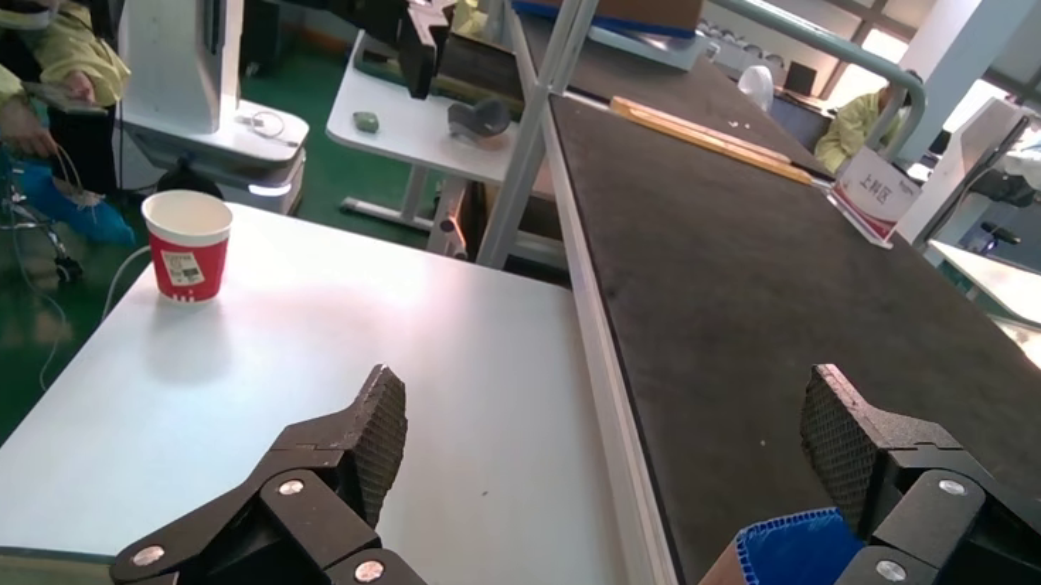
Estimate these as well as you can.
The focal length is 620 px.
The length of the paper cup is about 12.6 cm.
